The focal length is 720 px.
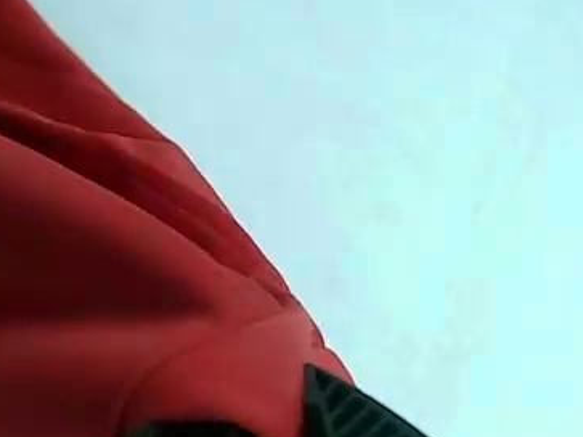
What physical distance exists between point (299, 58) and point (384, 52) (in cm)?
3.7

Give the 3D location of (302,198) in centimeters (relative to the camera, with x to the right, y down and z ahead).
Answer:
(0.5, -0.8, 29.1)

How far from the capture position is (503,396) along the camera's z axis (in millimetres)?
289

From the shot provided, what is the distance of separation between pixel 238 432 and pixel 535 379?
0.21 meters

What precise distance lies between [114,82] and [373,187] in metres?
0.11

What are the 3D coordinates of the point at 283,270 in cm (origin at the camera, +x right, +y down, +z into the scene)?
(-0.3, 2.1, 28.5)

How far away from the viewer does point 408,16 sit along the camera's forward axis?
0.31 metres

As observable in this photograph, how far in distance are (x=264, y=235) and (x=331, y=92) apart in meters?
0.07

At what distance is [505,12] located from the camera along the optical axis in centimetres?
32.2

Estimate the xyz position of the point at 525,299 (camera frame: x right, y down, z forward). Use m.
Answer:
(0.099, 0.034, 0.299)

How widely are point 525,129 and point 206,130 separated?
0.449 feet

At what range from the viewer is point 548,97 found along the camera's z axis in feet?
1.04

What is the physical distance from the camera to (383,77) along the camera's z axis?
307 mm

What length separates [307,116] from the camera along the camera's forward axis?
11.74 inches

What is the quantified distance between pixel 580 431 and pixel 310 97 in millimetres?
179

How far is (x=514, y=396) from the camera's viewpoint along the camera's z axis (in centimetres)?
29.0

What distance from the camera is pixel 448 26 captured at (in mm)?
317

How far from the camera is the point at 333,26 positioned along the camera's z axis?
1.009 feet
